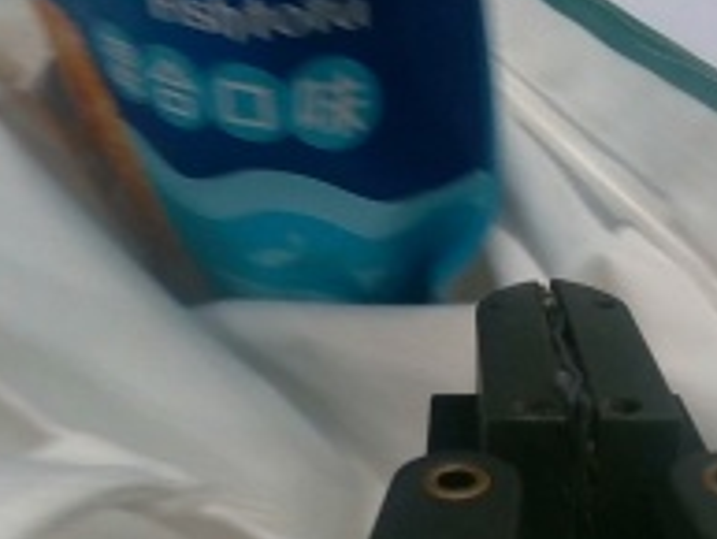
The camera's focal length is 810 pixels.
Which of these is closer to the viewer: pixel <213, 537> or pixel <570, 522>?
pixel <570, 522>
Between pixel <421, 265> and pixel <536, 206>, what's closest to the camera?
pixel <421, 265>
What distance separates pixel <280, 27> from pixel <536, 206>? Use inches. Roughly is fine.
5
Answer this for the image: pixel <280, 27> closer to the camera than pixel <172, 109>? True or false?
True
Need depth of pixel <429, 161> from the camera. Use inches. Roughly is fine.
6
